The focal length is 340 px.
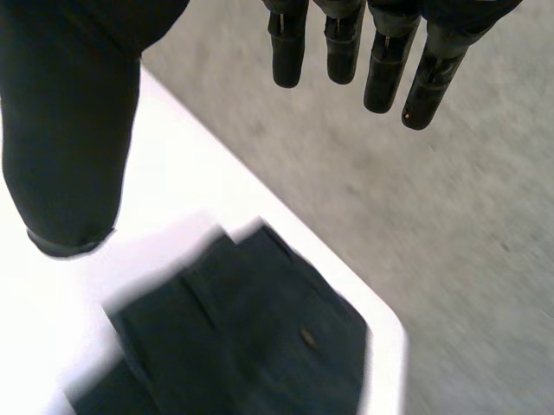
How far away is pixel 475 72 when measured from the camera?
1.593ft

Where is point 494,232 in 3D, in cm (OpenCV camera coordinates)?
(34.1, 4.3, 52.3)

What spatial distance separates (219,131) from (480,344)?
0.602 m

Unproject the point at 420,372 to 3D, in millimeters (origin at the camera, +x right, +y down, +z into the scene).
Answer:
(270, 309, 623)

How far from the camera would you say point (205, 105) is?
671mm

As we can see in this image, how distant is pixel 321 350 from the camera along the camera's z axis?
312mm

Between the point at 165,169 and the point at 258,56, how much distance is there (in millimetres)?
278

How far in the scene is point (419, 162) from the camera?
0.543m

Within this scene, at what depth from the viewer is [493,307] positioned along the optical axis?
548 millimetres

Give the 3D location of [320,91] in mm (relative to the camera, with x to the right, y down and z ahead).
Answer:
(79, -193, 577)

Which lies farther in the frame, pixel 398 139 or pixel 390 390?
pixel 398 139

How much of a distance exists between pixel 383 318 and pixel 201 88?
1.767 ft

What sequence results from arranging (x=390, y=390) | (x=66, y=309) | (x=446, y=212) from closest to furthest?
(x=66, y=309)
(x=390, y=390)
(x=446, y=212)

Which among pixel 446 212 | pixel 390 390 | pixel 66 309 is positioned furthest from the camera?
pixel 446 212

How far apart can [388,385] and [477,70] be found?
45.9cm

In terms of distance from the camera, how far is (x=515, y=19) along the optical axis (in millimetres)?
454

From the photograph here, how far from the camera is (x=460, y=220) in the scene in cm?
53.8

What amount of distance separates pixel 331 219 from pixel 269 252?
28.7 cm

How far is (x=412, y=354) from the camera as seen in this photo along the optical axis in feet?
2.038

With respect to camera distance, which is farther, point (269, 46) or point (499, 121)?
point (269, 46)

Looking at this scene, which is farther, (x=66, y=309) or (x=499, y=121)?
(x=499, y=121)

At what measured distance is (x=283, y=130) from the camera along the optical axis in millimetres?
620

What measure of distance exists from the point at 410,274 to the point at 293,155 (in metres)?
0.293
